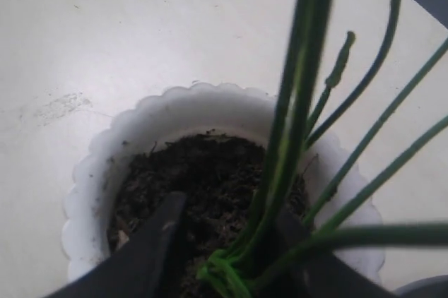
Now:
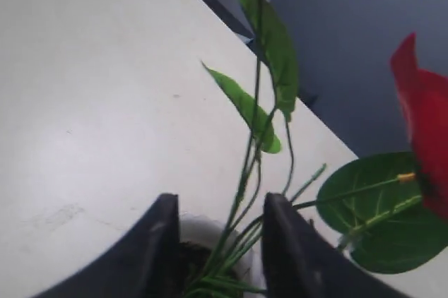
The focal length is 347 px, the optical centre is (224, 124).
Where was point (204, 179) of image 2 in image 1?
[280, 43]
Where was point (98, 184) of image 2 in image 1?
[127, 38]
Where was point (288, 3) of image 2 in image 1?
out of view
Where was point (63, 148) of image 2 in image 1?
out of view
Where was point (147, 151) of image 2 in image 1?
[196, 1]
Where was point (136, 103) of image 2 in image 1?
out of view
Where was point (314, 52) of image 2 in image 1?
out of view
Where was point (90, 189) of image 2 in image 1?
[115, 43]
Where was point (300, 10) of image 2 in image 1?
out of view
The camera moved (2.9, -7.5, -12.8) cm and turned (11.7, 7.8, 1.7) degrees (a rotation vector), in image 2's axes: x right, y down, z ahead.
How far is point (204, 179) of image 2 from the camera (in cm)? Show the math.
Same point in image 1: (280, 43)
Lens distortion: small
Corrected for the turn = (280, 43) rotated by (-11.7, -7.8, -1.7) degrees = (230, 115)
Shift in y = 115 - 179 = -64 px
Pixels from centre = 115 - 124 = -9 px
Depth = (focal length * move down - pixels from centre * move ahead) / shift = (347 * (-7.5) - (-9) * (-12.8)) / (-64) = (-2602.5 - 115.2) / (-64) = -2717.7 / (-64) = 42.5 cm
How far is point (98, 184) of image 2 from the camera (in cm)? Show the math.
Same point in image 1: (127, 38)
Lens distortion: small
Corrected for the turn = (127, 38) rotated by (-11.7, -7.8, -1.7) degrees = (76, 112)
Shift in y = 112 - 184 = -72 px
Pixels from centre = 112 - 124 = -12 px
Depth = (focal length * move down - pixels from centre * move ahead) / shift = (347 * (-7.5) - (-12) * (-12.8)) / (-72) = (-2602.5 - 153.6) / (-72) = -2756.1 / (-72) = 38.3 cm
